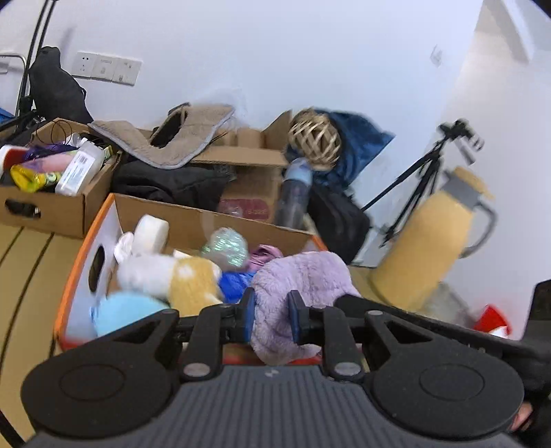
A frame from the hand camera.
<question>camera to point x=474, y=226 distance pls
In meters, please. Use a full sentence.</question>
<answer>Looking through the camera, point x=474, y=226 is about 1.24 meters away.</answer>
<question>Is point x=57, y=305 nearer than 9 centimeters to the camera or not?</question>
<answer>no</answer>
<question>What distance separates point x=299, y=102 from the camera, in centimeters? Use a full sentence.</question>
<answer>The distance between the lens and point x=299, y=102 is 87 centimeters.</answer>
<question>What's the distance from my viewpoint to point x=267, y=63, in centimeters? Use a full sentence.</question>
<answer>Seen from the camera, point x=267, y=63 lies at a depth of 75 centimeters.</answer>
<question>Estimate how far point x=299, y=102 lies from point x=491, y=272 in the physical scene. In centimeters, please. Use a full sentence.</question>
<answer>Point x=491, y=272 and point x=299, y=102 sit about 159 centimeters from each other.</answer>
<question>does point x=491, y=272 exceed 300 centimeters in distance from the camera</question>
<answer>no</answer>
